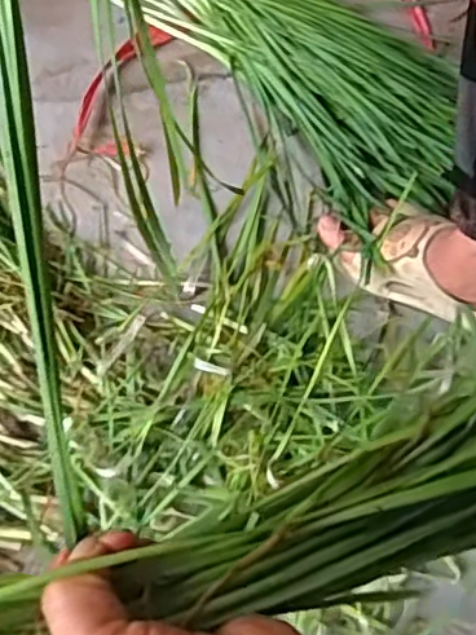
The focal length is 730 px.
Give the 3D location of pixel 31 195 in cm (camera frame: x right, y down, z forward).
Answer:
(-8.0, -4.8, 28.6)

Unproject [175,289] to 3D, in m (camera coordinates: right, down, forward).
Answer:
(-0.063, -0.031, 0.757)

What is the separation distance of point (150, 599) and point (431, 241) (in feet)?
1.492

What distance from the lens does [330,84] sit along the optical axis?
0.760 meters

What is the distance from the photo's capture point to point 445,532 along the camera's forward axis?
1.195 ft

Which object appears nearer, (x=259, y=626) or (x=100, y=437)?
(x=259, y=626)

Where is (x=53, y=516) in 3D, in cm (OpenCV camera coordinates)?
(-16.2, 17.3, 69.0)

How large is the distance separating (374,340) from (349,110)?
246 mm

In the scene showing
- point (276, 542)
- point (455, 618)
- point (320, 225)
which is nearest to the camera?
point (276, 542)

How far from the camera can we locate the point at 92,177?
0.795 meters

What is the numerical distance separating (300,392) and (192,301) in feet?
0.476

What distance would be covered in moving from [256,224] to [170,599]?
0.511 meters

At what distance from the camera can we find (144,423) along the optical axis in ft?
2.298

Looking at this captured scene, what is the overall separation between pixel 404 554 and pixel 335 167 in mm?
488

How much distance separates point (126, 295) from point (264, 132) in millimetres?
234

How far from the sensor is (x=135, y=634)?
27.6 cm

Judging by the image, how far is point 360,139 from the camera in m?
0.756

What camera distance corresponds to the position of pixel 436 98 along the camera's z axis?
30.42 inches

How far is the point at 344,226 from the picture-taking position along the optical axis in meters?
0.731

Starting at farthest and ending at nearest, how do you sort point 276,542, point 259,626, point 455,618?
point 455,618, point 276,542, point 259,626

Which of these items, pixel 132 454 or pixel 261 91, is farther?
pixel 261 91

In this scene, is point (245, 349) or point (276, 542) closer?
point (276, 542)

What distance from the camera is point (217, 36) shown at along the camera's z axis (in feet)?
2.641
